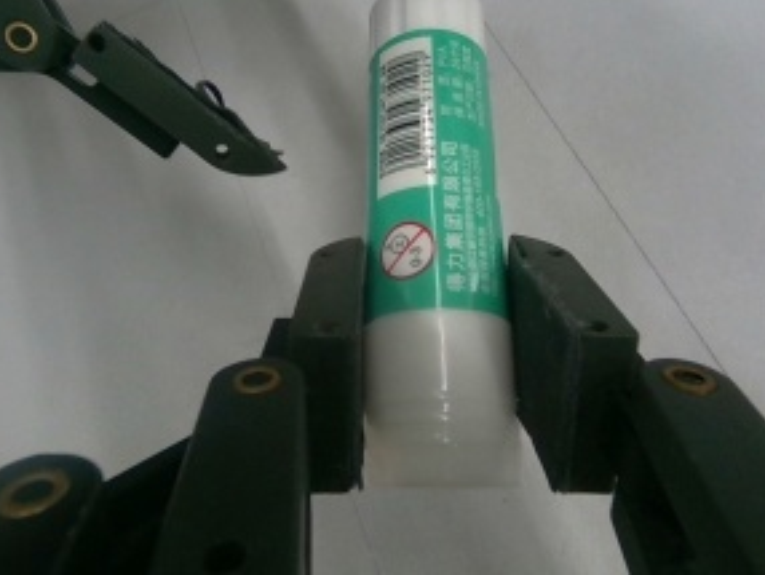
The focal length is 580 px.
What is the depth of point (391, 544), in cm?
13.2
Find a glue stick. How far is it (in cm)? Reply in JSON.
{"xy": [434, 215], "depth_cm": 8.3}
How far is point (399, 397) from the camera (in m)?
0.08
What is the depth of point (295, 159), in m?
0.18
